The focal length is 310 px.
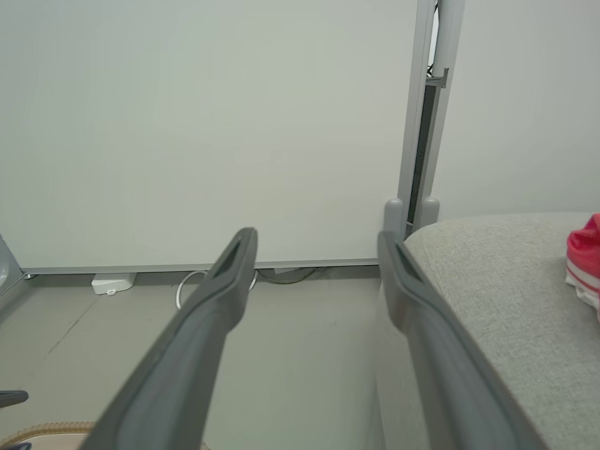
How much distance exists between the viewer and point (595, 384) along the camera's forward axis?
171 millimetres

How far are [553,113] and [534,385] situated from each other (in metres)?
0.609

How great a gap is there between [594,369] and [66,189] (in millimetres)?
886

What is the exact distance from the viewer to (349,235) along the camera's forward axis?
729mm

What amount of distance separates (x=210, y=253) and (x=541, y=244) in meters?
0.664

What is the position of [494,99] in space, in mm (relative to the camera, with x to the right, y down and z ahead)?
(370, -241, 556)

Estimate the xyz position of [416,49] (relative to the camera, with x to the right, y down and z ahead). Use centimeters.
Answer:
(20.5, -31.2, 52.3)

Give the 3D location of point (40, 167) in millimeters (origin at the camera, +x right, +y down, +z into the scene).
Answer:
(-552, -123, 666)

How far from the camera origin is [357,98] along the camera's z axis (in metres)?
0.571

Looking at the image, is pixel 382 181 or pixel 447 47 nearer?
pixel 447 47

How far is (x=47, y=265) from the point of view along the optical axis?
80.6 centimetres

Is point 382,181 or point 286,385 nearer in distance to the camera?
point 286,385

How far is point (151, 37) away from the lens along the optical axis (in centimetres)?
53.4

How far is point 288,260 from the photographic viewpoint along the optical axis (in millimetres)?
771

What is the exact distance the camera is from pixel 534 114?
56.4 centimetres

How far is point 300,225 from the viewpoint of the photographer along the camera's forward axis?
0.718 metres

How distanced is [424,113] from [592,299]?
0.467 metres

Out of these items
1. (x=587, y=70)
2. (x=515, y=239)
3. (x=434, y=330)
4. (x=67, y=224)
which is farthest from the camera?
(x=67, y=224)

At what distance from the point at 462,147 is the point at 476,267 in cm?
41.1

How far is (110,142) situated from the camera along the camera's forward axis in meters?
0.634

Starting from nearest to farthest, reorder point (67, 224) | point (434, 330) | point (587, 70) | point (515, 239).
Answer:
point (434, 330) < point (515, 239) < point (587, 70) < point (67, 224)

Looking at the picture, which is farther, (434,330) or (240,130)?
(240,130)

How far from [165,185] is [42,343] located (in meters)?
0.451
